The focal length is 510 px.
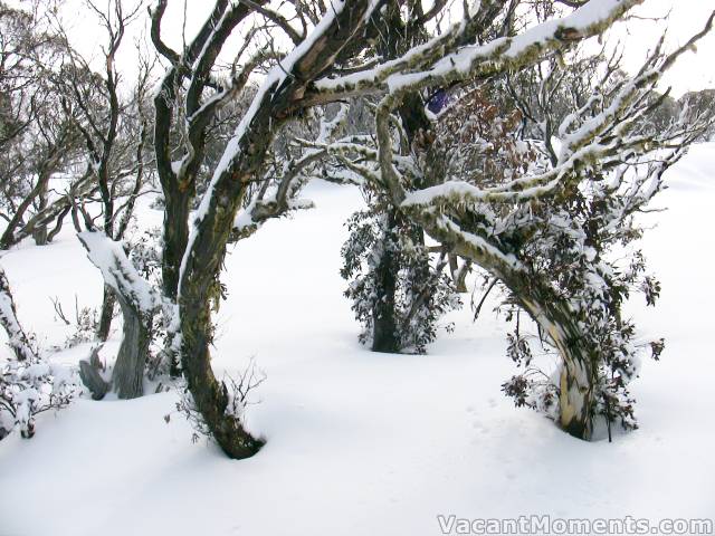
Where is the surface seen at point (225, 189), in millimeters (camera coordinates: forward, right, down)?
(4426, -1140, -678)

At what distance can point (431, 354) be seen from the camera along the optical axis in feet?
31.0

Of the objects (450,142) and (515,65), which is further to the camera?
(450,142)

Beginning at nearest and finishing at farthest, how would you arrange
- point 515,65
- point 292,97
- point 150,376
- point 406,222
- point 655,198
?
point 515,65
point 292,97
point 150,376
point 406,222
point 655,198

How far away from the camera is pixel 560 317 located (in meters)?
4.58

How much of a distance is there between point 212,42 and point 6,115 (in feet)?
19.9

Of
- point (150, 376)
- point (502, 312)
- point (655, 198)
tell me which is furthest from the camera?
point (655, 198)

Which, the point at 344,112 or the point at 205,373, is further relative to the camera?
the point at 344,112

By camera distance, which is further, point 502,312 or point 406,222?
point 502,312

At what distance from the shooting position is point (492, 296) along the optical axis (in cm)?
1384

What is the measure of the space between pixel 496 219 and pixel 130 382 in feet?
17.3

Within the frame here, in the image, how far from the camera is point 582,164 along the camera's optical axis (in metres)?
3.94

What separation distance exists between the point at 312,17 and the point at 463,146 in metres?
2.91

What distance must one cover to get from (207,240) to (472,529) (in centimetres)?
317

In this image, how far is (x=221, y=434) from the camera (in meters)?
4.88

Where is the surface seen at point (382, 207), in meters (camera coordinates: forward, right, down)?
(7.46, 0.36, -0.88)

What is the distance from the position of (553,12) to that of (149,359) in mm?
8676

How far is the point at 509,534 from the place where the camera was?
374 centimetres

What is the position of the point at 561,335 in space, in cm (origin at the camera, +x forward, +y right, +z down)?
(464, 184, 61)

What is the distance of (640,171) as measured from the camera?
82.5ft

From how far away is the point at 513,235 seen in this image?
466 centimetres

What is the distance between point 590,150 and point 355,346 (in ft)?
21.5

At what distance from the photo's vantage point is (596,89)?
829cm
